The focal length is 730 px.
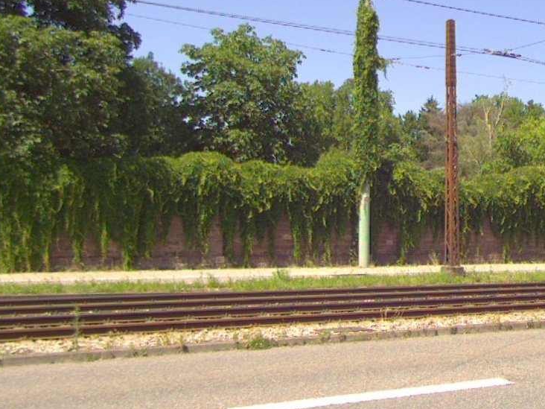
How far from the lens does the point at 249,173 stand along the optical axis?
23.3 m

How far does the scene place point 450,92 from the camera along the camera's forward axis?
2048cm

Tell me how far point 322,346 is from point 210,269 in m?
11.7

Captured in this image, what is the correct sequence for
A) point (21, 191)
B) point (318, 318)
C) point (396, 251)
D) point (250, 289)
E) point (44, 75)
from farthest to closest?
point (396, 251) > point (44, 75) > point (21, 191) > point (250, 289) > point (318, 318)

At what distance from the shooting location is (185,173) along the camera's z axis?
73.9ft

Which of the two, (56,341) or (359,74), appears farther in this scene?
(359,74)

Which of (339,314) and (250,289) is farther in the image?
(250,289)

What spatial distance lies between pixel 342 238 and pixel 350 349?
625 inches

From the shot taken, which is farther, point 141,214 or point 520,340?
point 141,214

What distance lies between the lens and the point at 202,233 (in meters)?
22.9

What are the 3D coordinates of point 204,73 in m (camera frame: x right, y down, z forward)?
(-2.29, -4.46, 26.89)

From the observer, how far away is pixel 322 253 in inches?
964

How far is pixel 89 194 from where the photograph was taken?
71.0 feet

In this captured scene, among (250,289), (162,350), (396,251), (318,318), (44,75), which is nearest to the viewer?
(162,350)

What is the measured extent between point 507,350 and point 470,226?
18.9 meters

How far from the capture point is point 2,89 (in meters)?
21.1

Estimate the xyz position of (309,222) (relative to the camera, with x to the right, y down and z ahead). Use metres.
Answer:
(1.25, 0.56, 24.32)

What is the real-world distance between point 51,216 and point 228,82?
7942 mm

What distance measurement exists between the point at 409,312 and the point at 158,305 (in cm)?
426

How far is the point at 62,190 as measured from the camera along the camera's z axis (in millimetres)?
21300

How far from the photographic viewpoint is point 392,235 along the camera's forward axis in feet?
83.9

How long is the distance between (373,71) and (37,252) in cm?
1175

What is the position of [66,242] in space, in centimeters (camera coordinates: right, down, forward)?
(-559, 103, 2172)
